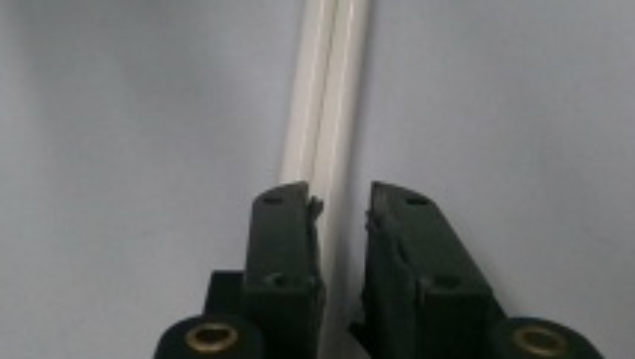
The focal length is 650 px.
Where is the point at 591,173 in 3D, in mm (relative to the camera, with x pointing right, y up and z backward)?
(52, 1, -126)

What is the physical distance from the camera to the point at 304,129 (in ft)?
0.441

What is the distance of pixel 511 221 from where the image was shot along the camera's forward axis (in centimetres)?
12.4

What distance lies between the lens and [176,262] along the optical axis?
0.125 m

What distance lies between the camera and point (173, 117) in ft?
0.456

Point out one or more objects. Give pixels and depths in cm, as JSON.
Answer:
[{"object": "chopsticks", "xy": [333, 22], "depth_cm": 14.6}]

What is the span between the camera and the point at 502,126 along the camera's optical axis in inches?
5.21

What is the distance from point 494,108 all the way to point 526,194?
0.77 inches

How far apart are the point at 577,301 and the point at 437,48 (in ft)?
0.193

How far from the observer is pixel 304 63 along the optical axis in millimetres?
141

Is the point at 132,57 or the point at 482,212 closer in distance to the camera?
the point at 482,212

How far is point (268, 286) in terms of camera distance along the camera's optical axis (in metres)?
0.071

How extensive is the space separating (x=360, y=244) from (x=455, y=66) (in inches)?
1.76

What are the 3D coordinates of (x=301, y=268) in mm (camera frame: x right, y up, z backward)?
(-2, -10, -74)

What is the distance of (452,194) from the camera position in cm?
12.7

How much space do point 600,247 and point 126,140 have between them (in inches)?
3.80
